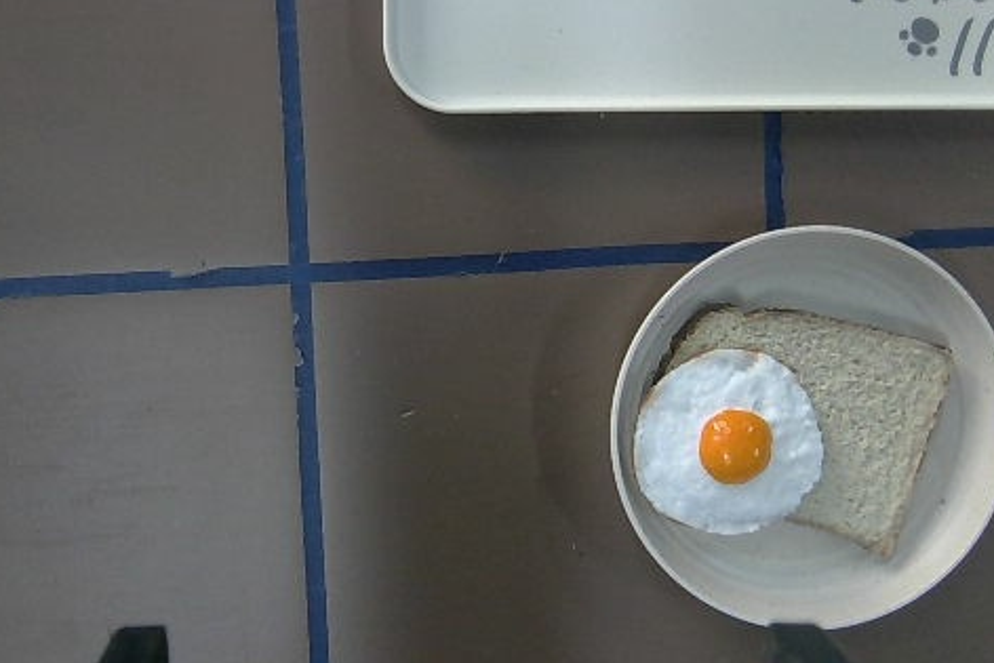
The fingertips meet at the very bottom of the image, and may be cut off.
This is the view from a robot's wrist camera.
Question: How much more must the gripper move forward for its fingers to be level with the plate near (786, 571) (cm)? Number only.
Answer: 32

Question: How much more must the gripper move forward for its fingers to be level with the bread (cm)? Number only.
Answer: 32

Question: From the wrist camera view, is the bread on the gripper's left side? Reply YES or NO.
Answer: NO.

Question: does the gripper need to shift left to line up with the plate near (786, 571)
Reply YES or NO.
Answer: NO.

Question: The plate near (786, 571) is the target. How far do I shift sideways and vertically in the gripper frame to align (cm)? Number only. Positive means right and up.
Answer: (19, -12)

